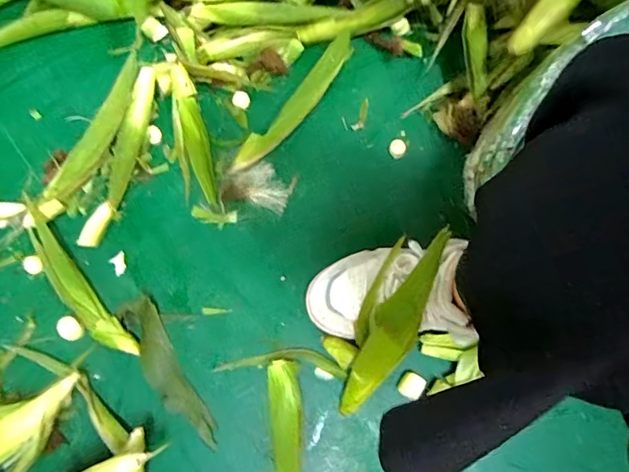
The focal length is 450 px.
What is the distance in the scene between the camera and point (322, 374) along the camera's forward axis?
0.532 meters

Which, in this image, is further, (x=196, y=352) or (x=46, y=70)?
(x=46, y=70)

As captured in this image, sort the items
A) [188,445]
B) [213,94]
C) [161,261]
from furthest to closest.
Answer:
[213,94]
[161,261]
[188,445]

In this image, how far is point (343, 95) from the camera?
0.648 m

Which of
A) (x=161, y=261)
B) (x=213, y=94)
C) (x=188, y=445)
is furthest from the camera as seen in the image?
(x=213, y=94)

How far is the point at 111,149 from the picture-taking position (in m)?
0.597

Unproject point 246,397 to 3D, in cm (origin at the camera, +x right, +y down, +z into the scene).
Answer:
(-7.9, 18.8, 52.6)

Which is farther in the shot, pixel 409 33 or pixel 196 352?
pixel 409 33

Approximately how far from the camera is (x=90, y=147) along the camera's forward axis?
58.1 cm

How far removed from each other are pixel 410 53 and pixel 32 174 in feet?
1.796

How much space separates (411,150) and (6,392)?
1.908 feet

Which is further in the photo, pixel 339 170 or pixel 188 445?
pixel 339 170

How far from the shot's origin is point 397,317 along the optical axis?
455mm

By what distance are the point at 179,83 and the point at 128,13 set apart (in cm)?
16.4

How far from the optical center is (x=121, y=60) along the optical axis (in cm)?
65.5

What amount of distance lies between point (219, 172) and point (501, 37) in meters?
0.434

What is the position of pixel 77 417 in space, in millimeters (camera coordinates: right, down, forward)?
(-273, 210, 521)

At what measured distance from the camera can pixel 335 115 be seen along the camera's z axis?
0.639 m

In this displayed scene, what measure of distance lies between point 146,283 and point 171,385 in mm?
127

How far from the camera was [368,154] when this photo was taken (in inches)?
24.49

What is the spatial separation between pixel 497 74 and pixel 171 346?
545mm

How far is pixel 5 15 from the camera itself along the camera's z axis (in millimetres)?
665

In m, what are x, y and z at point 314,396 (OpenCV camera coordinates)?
(0.000, 0.188, 0.530)
